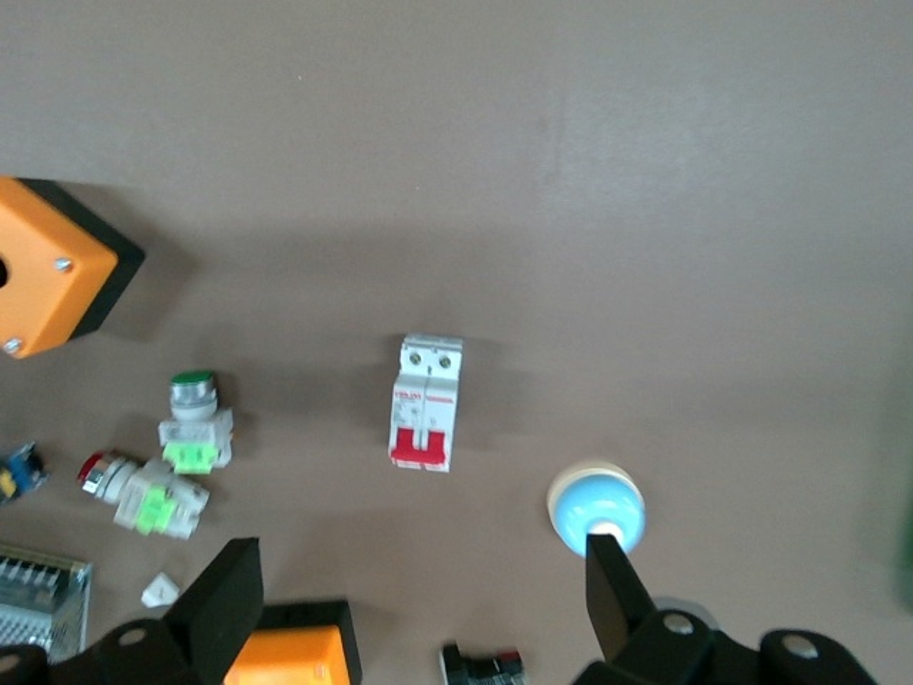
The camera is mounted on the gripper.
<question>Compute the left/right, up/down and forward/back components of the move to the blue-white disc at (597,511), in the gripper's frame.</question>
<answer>Right: 4.0 inches, down: 2.8 inches, forward: 7.4 inches</answer>
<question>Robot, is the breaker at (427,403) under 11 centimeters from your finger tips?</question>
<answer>No</answer>
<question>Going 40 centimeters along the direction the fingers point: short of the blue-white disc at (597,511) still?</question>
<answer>No</answer>
